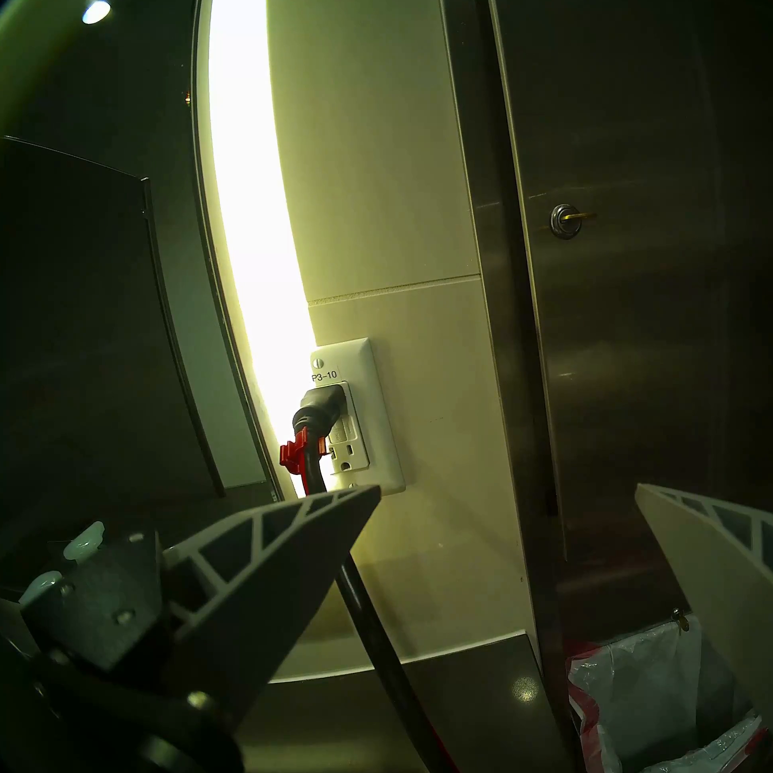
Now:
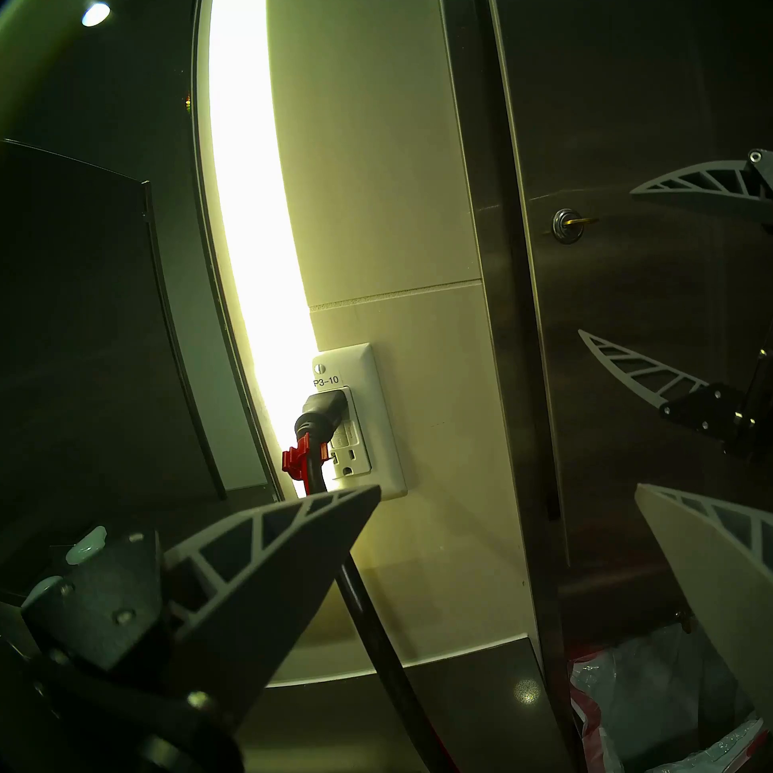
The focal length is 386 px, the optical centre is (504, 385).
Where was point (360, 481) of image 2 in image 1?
[358, 477]
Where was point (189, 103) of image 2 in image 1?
[188, 99]
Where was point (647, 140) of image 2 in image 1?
[646, 137]
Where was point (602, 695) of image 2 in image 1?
[600, 692]
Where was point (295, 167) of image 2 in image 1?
[294, 163]
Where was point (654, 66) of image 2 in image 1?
[653, 63]
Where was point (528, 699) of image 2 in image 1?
[526, 696]
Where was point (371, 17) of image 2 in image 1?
[371, 14]
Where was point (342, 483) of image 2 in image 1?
[340, 480]
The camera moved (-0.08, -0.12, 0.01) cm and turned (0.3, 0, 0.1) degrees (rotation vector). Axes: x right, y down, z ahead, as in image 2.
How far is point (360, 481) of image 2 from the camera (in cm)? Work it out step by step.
In image 1: (358, 477)
Lens distortion: small
Corrected for the turn = (358, 477) rotated by (-0.3, 0, -0.1) degrees = (358, 479)
Shift in x = 358 - 360 = -2 px, too small to triangulate
Depth by eye ≈ 28.4 cm
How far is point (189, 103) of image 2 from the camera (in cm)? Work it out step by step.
In image 1: (188, 99)
Lens distortion: too large to triangulate
Depth by eye ≈ 16.3 cm
